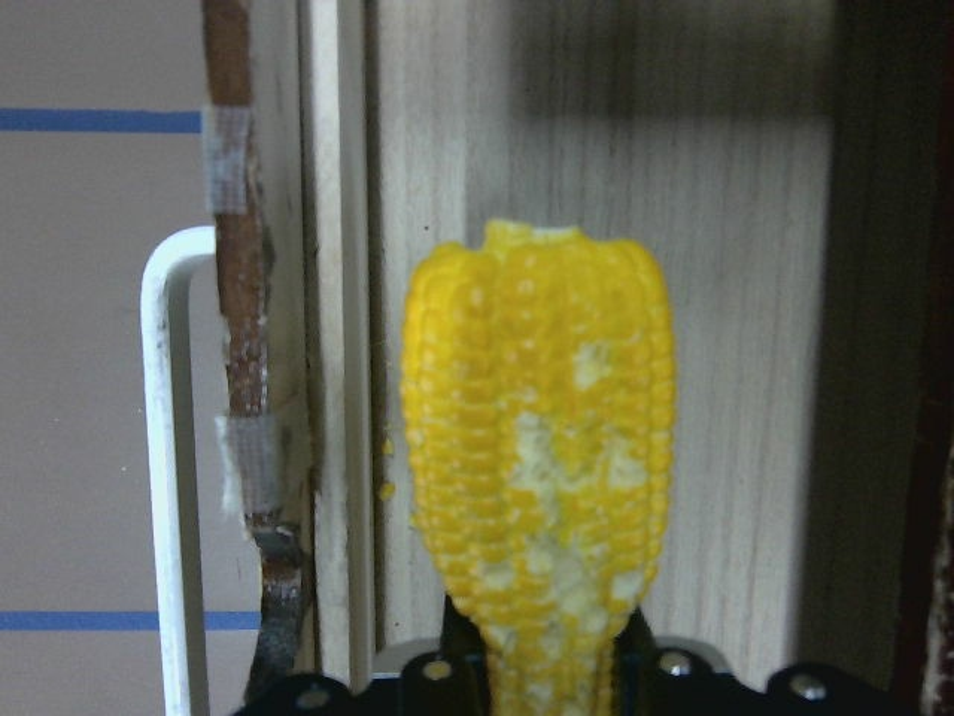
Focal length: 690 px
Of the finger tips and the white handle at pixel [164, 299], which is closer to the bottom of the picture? The finger tips.
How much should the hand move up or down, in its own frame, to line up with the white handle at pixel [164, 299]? 7.1 cm up.
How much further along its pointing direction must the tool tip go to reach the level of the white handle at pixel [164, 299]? About 2.2 cm.
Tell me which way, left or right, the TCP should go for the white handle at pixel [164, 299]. Left.
